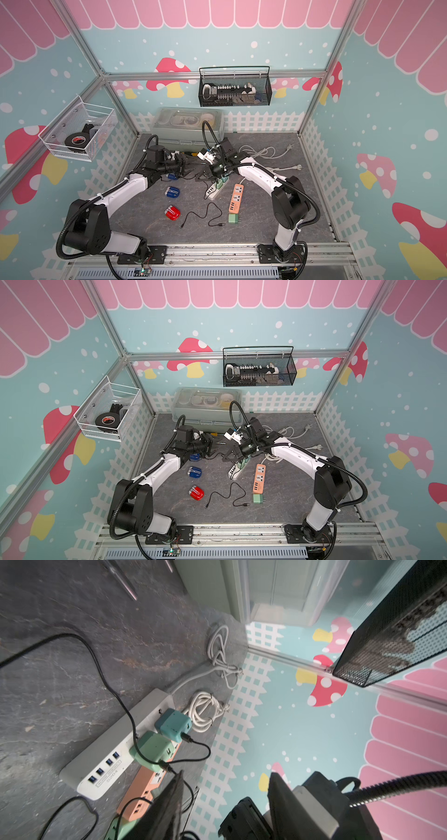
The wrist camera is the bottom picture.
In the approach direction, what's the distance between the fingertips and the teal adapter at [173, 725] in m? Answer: 0.142
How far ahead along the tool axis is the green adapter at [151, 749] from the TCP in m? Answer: 0.102
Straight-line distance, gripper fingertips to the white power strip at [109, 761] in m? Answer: 0.180
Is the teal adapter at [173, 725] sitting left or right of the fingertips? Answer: left
